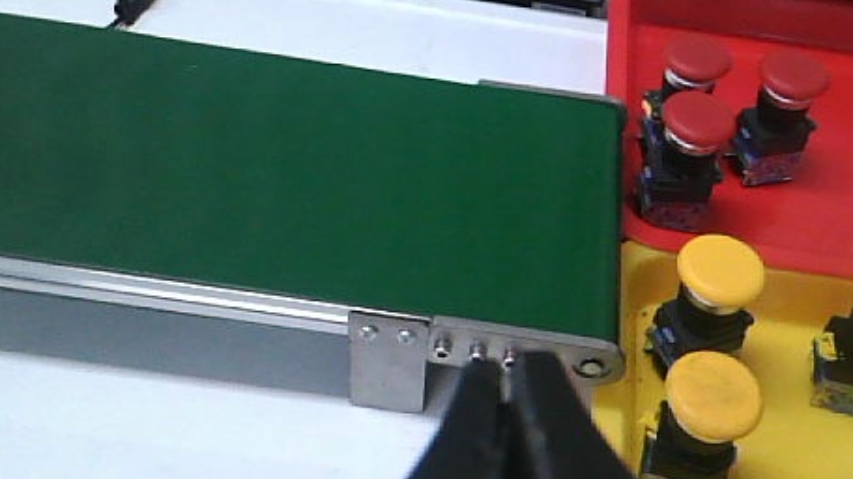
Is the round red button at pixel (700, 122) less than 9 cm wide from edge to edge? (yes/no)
yes

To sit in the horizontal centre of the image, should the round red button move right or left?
left

